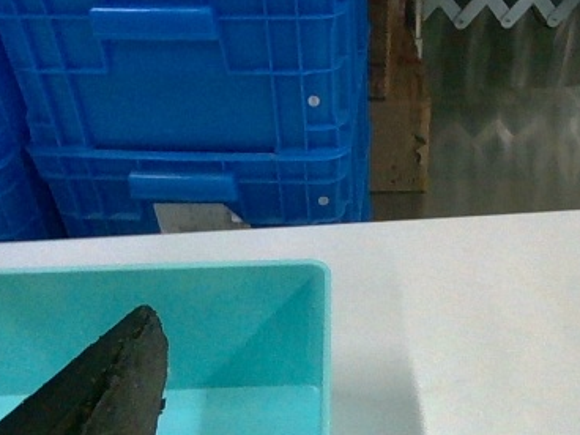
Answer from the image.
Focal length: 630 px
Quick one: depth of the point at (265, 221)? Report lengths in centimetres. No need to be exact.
Roughly 65 centimetres.
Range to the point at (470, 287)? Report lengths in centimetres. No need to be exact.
It's roughly 50 centimetres from the lens.
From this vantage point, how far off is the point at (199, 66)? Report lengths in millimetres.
573 millimetres, roughly.
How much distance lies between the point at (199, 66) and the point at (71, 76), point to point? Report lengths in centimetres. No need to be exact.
Somewhere around 12 centimetres.
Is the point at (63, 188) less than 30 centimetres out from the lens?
no
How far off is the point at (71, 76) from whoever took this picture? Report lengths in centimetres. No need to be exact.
Approximately 60 centimetres.
